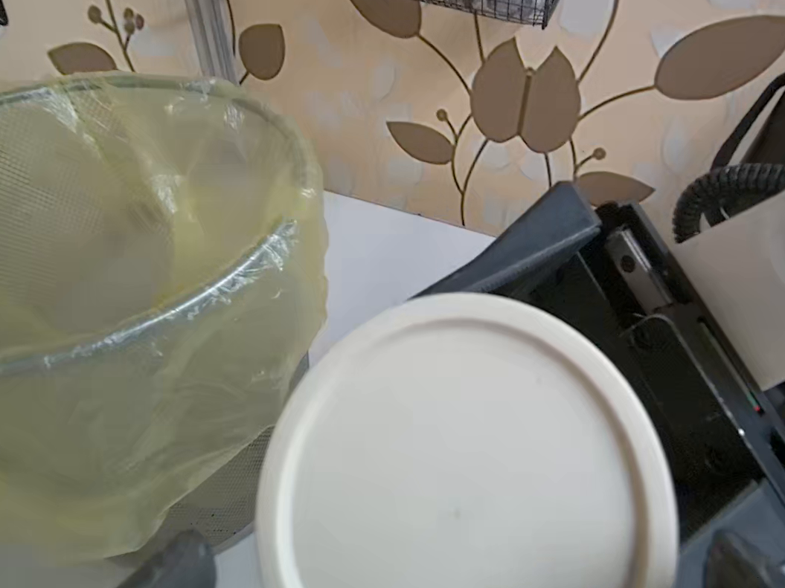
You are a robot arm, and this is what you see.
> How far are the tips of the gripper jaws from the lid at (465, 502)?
1 centimetre
